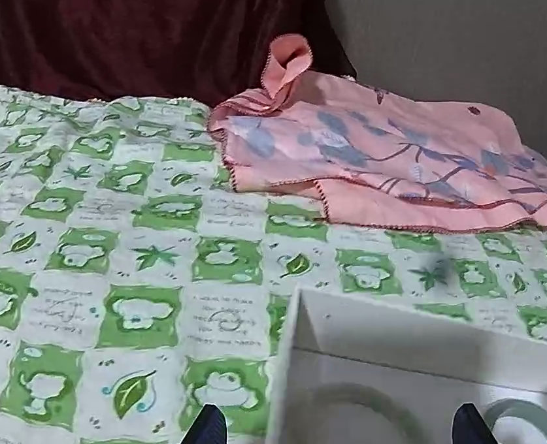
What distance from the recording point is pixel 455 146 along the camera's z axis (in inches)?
19.36

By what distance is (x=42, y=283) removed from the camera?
0.211 meters

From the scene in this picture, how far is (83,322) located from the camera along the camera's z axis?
0.195m

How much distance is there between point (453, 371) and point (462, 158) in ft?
1.024

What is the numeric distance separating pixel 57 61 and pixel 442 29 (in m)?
0.588

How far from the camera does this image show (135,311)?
207mm

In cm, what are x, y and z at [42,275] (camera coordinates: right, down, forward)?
(-14.2, 2.5, 21.6)

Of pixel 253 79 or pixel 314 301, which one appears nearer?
pixel 314 301

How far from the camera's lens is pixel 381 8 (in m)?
0.592

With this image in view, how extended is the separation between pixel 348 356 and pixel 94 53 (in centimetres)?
44.2

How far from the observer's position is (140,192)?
0.298 meters

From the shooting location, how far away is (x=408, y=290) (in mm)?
256

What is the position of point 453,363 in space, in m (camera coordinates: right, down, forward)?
(0.094, 0.073, 0.187)

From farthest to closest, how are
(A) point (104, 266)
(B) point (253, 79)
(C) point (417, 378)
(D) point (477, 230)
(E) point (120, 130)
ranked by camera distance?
(B) point (253, 79), (E) point (120, 130), (D) point (477, 230), (A) point (104, 266), (C) point (417, 378)

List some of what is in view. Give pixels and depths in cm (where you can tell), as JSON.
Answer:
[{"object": "open white box", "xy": [304, 348], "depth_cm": 19.9}, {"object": "pink floral cloth", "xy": [392, 158], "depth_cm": 39.0}, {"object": "pale clear bangle", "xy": [405, 426]}]

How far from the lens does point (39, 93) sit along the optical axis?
424 millimetres

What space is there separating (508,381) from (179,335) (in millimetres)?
190

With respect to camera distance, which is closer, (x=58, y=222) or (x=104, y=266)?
(x=104, y=266)
